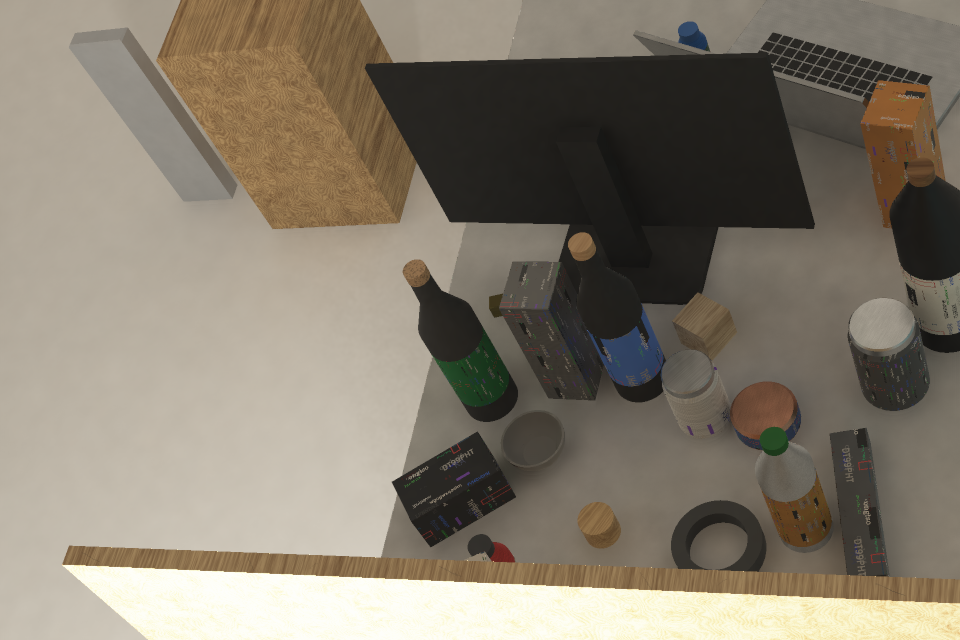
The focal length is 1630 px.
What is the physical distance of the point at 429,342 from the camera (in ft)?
6.795

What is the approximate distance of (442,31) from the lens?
158.91 inches

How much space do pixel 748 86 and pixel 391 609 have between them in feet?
2.674

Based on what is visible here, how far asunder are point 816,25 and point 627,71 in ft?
1.863

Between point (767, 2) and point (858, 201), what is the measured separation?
1.372ft

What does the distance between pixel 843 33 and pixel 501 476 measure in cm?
85.6

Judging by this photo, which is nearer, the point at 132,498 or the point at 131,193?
the point at 132,498

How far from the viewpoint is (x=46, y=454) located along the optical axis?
365.5 centimetres

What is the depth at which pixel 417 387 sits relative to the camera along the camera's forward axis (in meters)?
3.415

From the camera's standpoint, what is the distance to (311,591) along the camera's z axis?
146.0 cm

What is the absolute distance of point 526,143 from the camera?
213.7 centimetres

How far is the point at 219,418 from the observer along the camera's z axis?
11.637 ft

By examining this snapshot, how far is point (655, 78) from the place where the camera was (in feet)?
6.428

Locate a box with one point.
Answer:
(453, 489)

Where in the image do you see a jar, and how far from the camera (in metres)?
[696,394], 1.998 metres

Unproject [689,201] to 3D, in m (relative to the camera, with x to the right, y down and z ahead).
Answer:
(0.277, -0.156, 2.147)

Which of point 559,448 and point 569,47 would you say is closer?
point 559,448

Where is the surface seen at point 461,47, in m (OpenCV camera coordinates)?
(-0.045, -0.667, 3.979)

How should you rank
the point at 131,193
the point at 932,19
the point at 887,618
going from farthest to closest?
the point at 131,193, the point at 932,19, the point at 887,618
